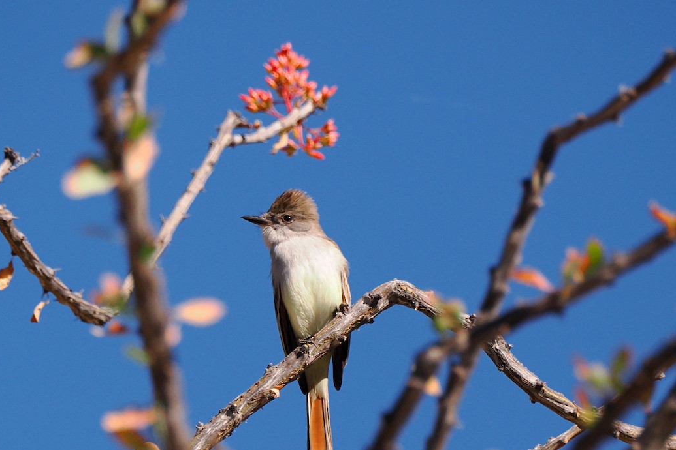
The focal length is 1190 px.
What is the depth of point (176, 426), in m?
0.56
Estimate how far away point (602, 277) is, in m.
0.58
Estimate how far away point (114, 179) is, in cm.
54.9
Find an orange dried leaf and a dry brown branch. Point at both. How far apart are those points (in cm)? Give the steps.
Orange dried leaf: pixel (128, 419), depth ≈ 57.3 cm
Dry brown branch: pixel (208, 169), depth ≈ 78.9 cm
Difference across the image ≈ 13.9 cm
Depth difference = 78.9 − 57.3 = 21.6 cm
Total distance = √(difference across the image² + depth difference²) = √(13.9² + 21.6²) = 25.7 cm
